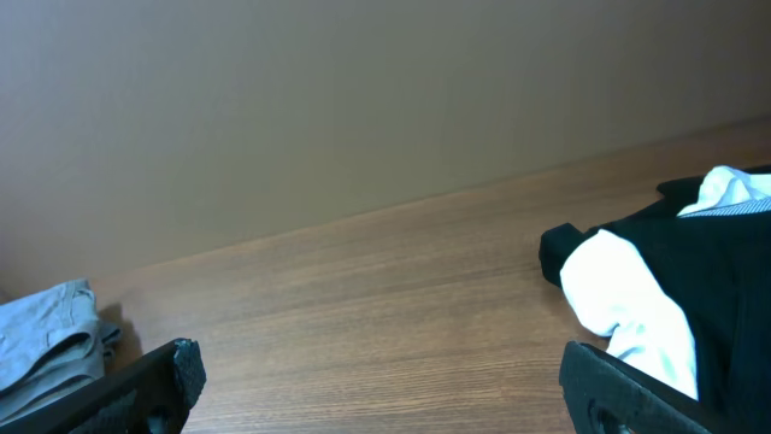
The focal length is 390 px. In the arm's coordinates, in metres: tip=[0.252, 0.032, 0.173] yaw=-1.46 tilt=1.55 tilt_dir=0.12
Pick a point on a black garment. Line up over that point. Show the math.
Black garment: pixel (705, 253)
Where the gripper would land: below the image
Offset right in the image ≈ 0.225 m
Offset up in the image ≈ 0.206 m
Image right, in the arm's axes = (cos(yaw), sin(yaw)) = (cos(-1.46), sin(-1.46)) = (0.111, -0.994)
Image up, in the arm's axes = (-sin(yaw), cos(yaw)) = (0.994, 0.111)
Move = offset right · image right + offset up · image up = 0.225 · (0.111, -0.994) + 0.206 · (0.994, 0.111) = (0.230, -0.201) m
Goal = tip + move = (0.252, 0.032) + (0.230, -0.201) = (0.482, -0.169) m
Length of the move = √(0.230² + (-0.201)²) = 0.305 m
Lined up already (within 0.02 m)? 0.305 ≥ 0.02, so no
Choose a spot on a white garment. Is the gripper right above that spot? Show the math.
White garment: pixel (624, 309)
Where the gripper would land: below the image
Offset right in the image ≈ 0.134 m
Offset up in the image ≈ 0.157 m
Image right, in the arm's axes = (cos(yaw), sin(yaw)) = (cos(-1.46), sin(-1.46)) = (0.111, -0.994)
Image up, in the arm's axes = (-sin(yaw), cos(yaw)) = (0.994, 0.111)
Move = offset right · image right + offset up · image up = 0.134 · (0.111, -0.994) + 0.157 · (0.994, 0.111) = (0.171, -0.116) m
Goal = tip + move = (0.252, 0.032) + (0.171, -0.116) = (0.423, -0.084) m
Length of the move = √(0.171² + (-0.116)²) = 0.207 m
Lined up (within 0.02 m)? 0.207 ≥ 0.02, so no
